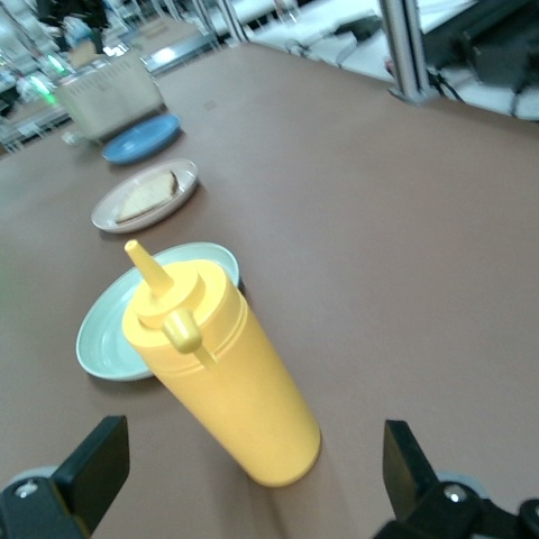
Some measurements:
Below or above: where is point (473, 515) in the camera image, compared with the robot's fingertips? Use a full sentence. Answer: In the camera image, point (473, 515) is below the robot's fingertips.
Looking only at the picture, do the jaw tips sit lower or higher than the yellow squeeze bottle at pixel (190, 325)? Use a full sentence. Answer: In the picture, the jaw tips appear lower than the yellow squeeze bottle at pixel (190, 325).
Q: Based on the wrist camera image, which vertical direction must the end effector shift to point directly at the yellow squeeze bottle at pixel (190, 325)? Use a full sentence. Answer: In this camera frame, the fingers aim at the yellow squeeze bottle at pixel (190, 325) once they move up.
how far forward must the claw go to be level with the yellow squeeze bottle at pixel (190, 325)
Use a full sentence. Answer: Depth-wise, along the approach, the yellow squeeze bottle at pixel (190, 325) lies in front of the fingers by 44 mm.
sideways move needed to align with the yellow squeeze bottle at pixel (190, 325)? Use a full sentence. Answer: With respect to the gripper tips, the lateral displacement of the yellow squeeze bottle at pixel (190, 325) is 35 mm to the left.
